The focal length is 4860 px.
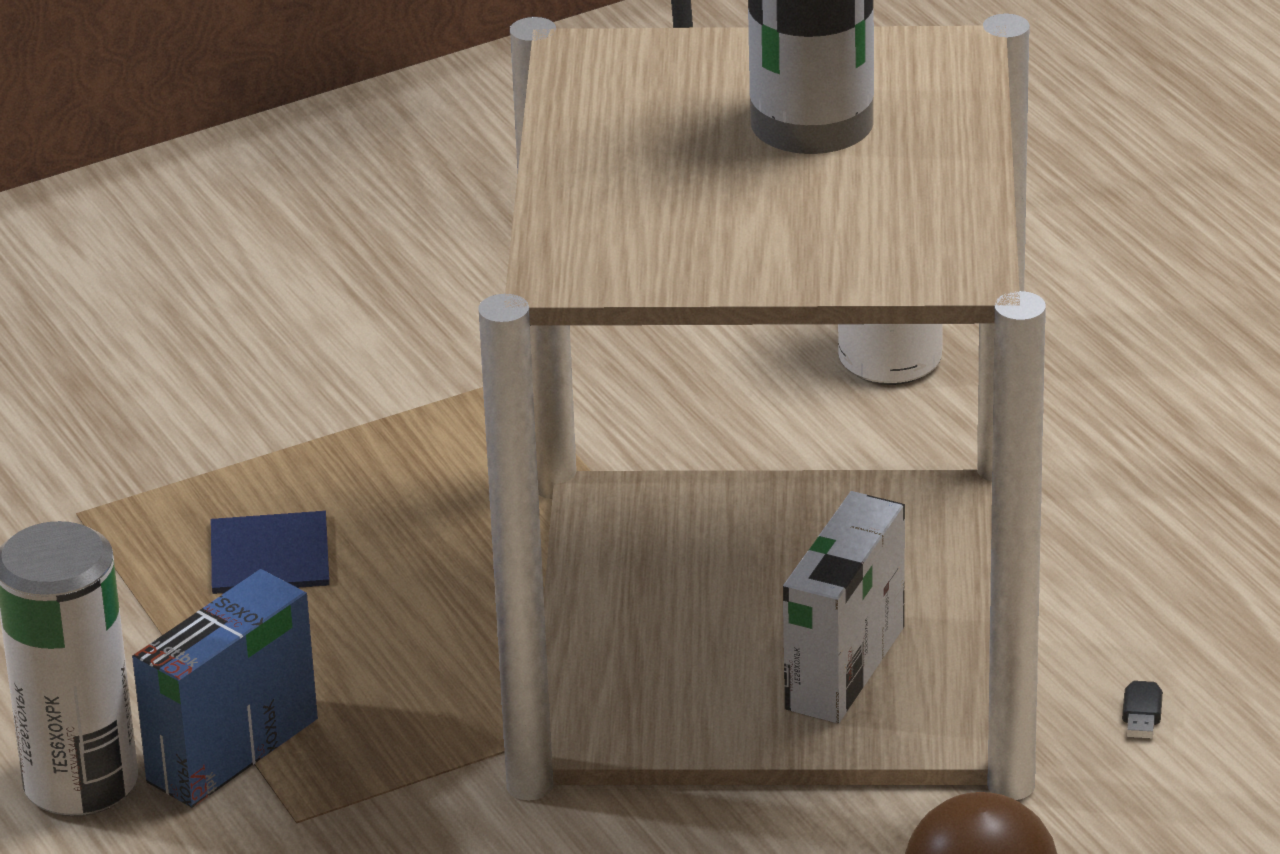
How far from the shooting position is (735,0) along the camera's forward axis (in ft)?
9.182

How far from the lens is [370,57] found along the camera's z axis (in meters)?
2.732

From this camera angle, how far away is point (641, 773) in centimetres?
221.5

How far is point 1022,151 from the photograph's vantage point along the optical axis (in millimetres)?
2281

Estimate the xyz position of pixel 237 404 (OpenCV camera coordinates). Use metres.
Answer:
(-0.205, -0.011, 2.480)

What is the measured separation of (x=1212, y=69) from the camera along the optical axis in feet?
8.925

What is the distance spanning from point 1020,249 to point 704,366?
0.791 feet

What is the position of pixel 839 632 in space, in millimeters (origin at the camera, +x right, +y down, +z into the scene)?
(91, 93, 2206)

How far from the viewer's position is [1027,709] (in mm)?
2174

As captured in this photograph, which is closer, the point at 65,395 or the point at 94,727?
the point at 94,727

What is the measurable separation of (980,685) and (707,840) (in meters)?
0.160

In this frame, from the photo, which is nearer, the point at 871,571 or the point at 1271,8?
the point at 871,571

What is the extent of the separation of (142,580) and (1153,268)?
0.572 meters

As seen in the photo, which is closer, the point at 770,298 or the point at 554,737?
the point at 770,298

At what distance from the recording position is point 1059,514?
2.382m

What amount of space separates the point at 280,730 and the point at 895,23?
28.18 inches

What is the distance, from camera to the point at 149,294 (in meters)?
2.566
